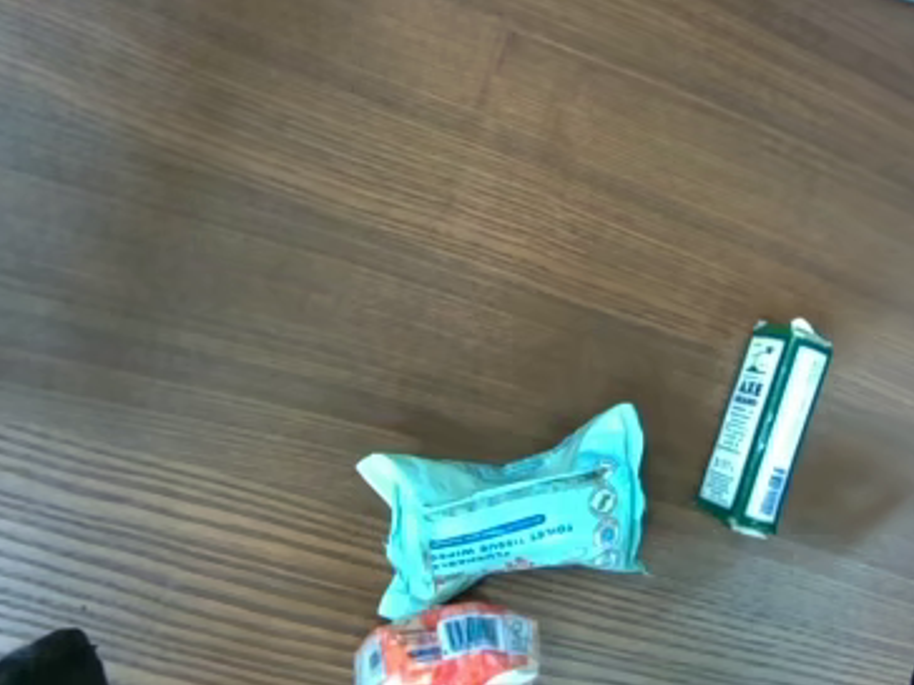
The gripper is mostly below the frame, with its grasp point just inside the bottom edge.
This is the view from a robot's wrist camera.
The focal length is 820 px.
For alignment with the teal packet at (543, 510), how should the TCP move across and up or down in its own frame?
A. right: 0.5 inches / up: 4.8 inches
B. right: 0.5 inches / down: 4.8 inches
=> B
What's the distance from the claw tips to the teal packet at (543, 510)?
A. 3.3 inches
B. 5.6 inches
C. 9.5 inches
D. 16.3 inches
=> C
